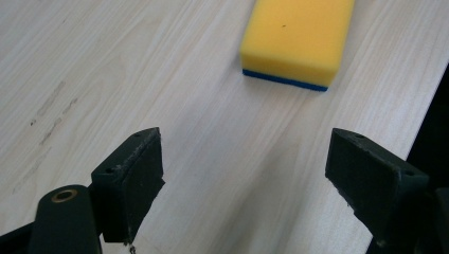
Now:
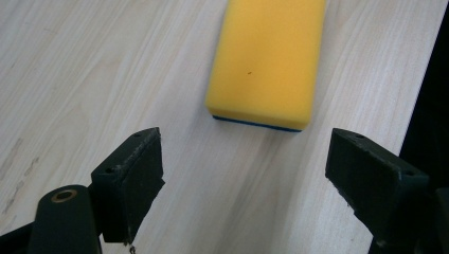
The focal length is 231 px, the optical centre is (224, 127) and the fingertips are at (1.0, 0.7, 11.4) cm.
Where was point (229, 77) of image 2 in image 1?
[264, 29]
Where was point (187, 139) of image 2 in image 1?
[216, 91]
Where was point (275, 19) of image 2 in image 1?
out of view
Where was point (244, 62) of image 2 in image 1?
[279, 16]
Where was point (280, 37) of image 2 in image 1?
out of view
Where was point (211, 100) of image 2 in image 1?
[245, 47]
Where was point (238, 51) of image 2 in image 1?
[275, 7]
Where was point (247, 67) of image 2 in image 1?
[282, 20]
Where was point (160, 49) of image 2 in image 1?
[198, 13]
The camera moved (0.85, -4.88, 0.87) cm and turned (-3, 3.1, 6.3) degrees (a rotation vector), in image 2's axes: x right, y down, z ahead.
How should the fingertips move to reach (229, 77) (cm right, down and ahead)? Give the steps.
Match in image 1: (264, 29)
Lens distortion: small
Without the rotation = (264, 29) rotated by (3, -3.1, -6.3) degrees = (240, 12)
Shift in y = 12 - 77 = -65 px
Pixels from centre = 12 - 127 = -115 px
Depth = (focal length * move down - pixels from centre * move ahead) / shift = (231 * (-4.88) - (-115) * 0.87) / (-65) = (-1127.28 - (-100.05)) / (-65) = -1027.23 / (-65) = 15.8 cm
Right of the camera = (x - centre x) * depth / focal length = (229 - 224) * 15.8 / 231 = 0.3 cm
Down from the camera = (y - centre y) * depth / focal length = (77 - 127) * 15.8 / 231 = -3.4 cm
Offset = (right, down, depth) - fingertips = (0.3, -3.4, 15.8) - (1.0, 0.7, 11.4) = (-0.7, -4.1, 4.4) cm
Between the fingers? no
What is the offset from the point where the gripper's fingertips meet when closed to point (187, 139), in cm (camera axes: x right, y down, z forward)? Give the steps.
Match in image 1: (216, 91)
Lens distortion: small
Without the rotation = (216, 91) rotated by (3, -3.1, -6.3) degrees = (199, 80)
Shift in y = 80 - 139 = -59 px
Pixels from centre = 80 - 127 = -47 px
Depth = (focal length * move down - pixels from centre * move ahead) / shift = (231 * (-4.88) - (-47) * 0.87) / (-59) = (-1127.28 - (-40.89)) / (-59) = -1086.39 / (-59) = 18.4 cm
Right of the camera = (x - centre x) * depth / focal length = (187 - 224) * 18.4 / 231 = -2.9 cm
Down from the camera = (y - centre y) * depth / focal length = (139 - 127) * 18.4 / 231 = 1.0 cm
Offset = (right, down, depth) - fingertips = (-2.9, 1.0, 18.4) - (1.0, 0.7, 11.4) = (-3.9, 0.3, 7.0) cm
Between the fingers? no
